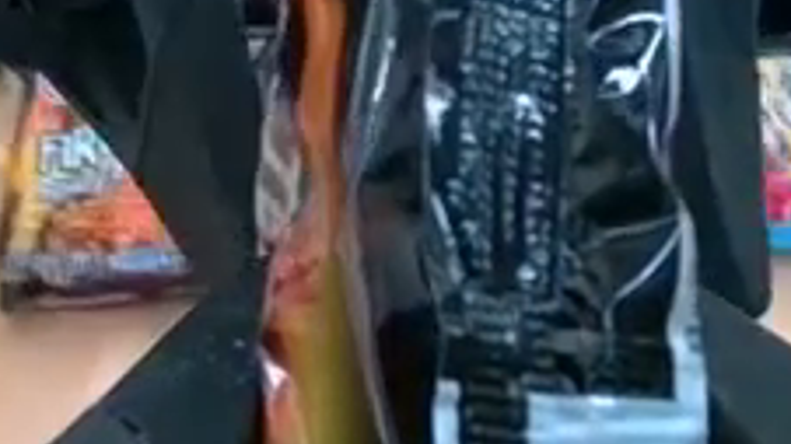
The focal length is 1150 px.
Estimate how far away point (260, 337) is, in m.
0.087
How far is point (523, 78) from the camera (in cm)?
8.2
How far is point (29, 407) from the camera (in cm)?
39.3
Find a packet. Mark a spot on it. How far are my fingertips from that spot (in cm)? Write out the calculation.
Where the fingertips would meet: pixel (402, 322), depth ≈ 10.9 cm
Packet: pixel (488, 407), depth ≈ 7.3 cm
Forward = object depth - fingertip depth = 7.3 - 10.9 = -3.6 cm
Right of the fingertips ≈ 0.2 cm
Down from the fingertips ≈ -0.1 cm
Straight-line distance = sqrt(forward^2 + right^2 + down^2) = sqrt((-3.6)^2 + 0.2^2 + (-0.1)^2) = 3.6 cm
